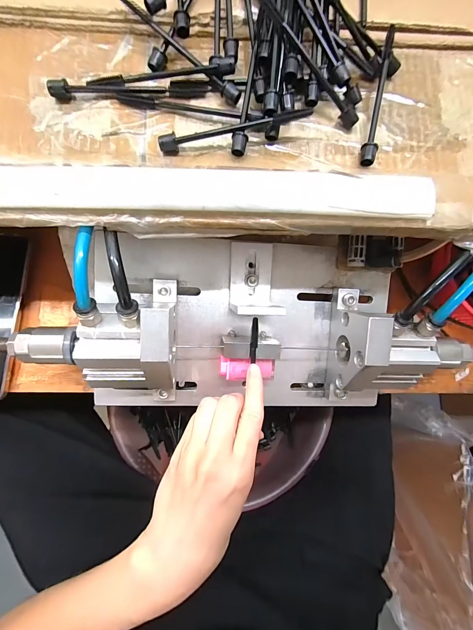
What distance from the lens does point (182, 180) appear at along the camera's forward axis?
0.186 metres

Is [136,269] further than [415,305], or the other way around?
[136,269]

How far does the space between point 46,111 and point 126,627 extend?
351 mm

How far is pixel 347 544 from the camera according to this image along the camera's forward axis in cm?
40.1

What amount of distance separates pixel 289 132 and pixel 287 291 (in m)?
0.128

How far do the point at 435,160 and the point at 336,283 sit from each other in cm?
11.8

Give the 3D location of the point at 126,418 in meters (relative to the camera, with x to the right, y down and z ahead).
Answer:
(-0.172, 0.163, 0.467)

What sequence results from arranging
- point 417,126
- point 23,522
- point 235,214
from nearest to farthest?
point 235,214, point 417,126, point 23,522

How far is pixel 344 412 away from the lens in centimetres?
49.3

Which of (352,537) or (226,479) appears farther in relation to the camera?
(352,537)

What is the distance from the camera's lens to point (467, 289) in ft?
0.713

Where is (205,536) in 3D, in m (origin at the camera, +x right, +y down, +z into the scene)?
(-0.020, 0.144, 0.193)

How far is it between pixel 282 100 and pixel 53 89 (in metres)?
0.150

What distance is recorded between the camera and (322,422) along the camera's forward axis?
492 mm

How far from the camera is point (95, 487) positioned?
0.418 m

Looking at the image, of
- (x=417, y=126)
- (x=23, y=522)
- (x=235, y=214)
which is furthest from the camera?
(x=23, y=522)

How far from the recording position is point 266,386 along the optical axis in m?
0.288

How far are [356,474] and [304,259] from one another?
366 mm

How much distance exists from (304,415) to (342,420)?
0.222 feet

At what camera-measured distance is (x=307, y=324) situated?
287 mm

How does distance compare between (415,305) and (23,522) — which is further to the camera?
(23,522)

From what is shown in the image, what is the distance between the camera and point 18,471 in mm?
377

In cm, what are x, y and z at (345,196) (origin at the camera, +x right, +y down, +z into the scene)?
(7.0, -7.6, 19.1)
